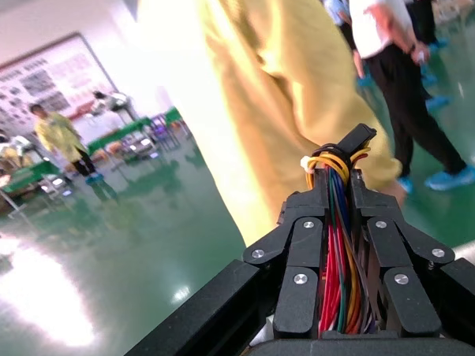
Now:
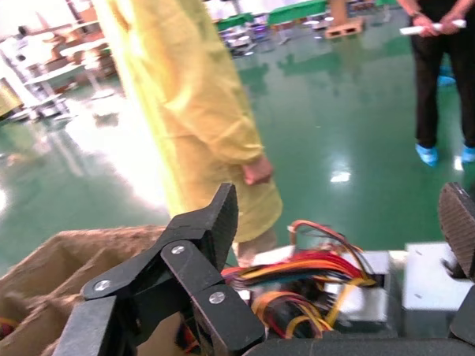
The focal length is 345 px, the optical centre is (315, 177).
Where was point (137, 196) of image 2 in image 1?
[52, 340]
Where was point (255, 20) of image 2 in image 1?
[153, 122]
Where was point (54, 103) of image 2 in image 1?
out of view
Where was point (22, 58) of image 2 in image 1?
out of view
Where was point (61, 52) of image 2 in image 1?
out of view
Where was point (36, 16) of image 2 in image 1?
out of view
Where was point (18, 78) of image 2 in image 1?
out of view
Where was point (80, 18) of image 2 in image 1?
out of view
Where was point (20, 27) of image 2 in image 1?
out of view
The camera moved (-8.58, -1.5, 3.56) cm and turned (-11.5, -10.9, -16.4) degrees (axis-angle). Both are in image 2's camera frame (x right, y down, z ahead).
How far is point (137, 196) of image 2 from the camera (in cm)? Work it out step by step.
In image 1: (52, 340)
Lens distortion: small
With the camera's turn undone = (52, 340) rotated by (11.5, 10.9, 16.4) degrees = (133, 191)
Shift in y = 191 - 196 = -5 px, too small to triangulate
Estimated depth ≈ 273.4 cm
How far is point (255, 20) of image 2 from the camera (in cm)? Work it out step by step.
In image 1: (153, 122)
Lens distortion: small
With the camera's turn undone = (153, 122) rotated by (11.5, 10.9, 16.4) degrees = (250, 19)
Shift in x = 250 - 255 = -5 px, too small to triangulate
Estimated depth ≈ 625.9 cm
